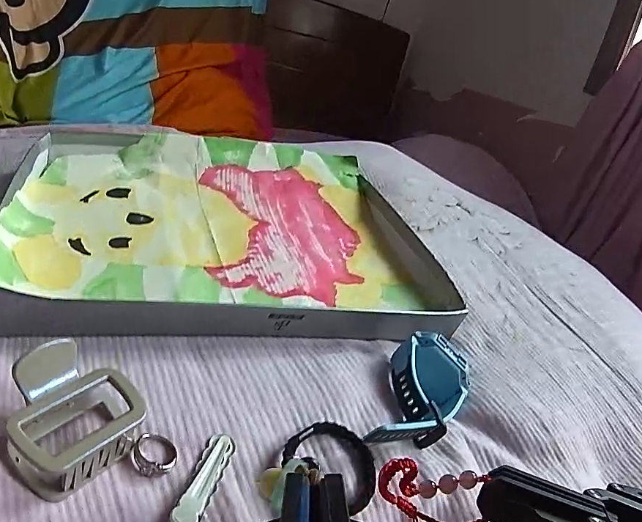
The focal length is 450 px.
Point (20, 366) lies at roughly 149 mm from the camera.
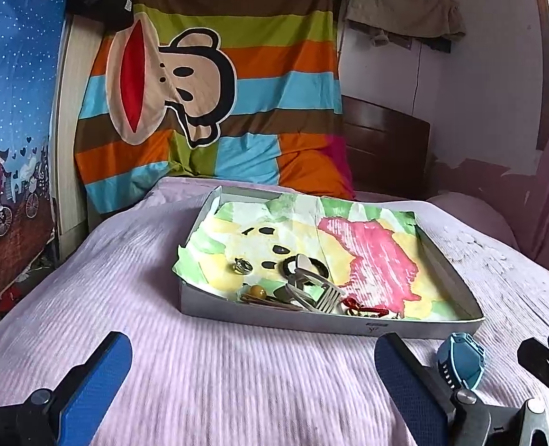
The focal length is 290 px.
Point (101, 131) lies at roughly 1083 mm from the camera.
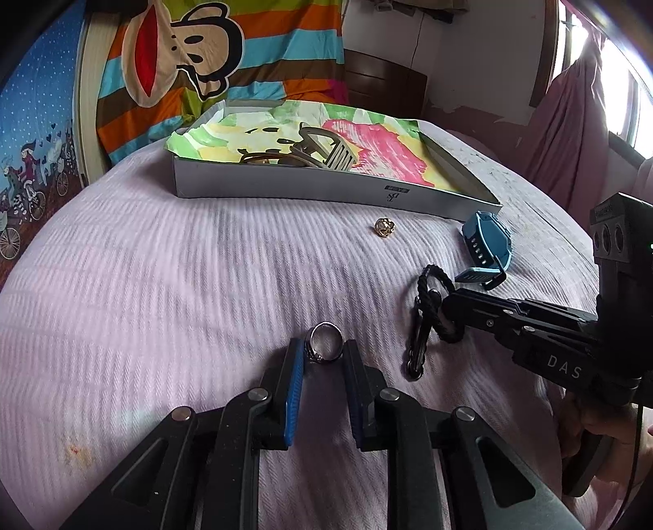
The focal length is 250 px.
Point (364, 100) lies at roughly 1260 mm from the camera.
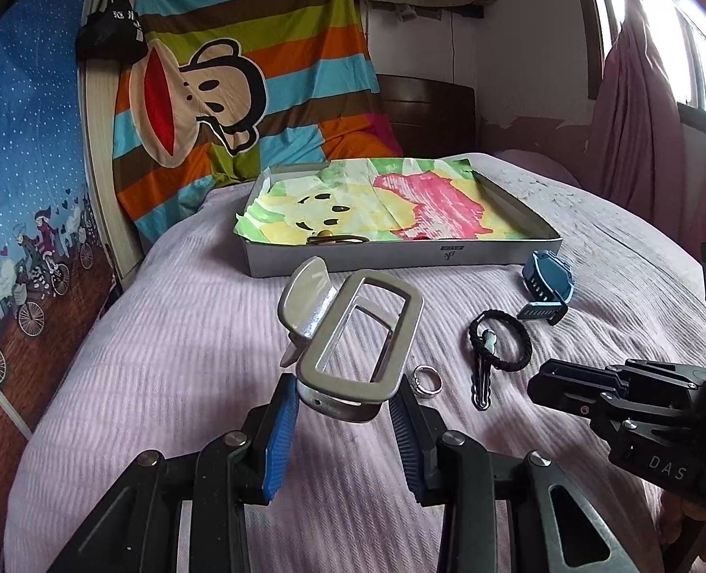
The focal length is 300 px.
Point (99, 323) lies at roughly 175 mm from the camera.
